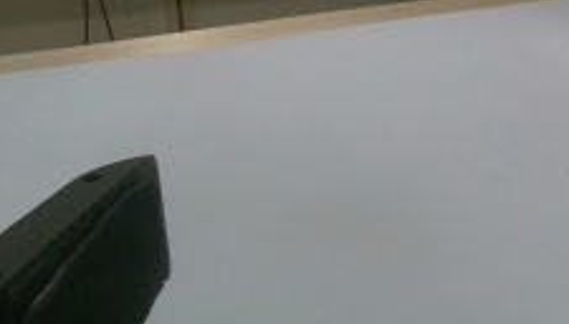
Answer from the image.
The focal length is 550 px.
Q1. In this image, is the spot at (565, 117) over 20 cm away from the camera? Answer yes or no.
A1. yes

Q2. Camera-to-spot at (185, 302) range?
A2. 21.5 cm

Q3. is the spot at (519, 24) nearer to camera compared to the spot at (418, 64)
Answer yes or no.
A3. no

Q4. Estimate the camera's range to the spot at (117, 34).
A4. 149.2 cm

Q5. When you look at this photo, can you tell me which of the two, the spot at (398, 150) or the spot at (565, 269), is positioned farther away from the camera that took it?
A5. the spot at (398, 150)

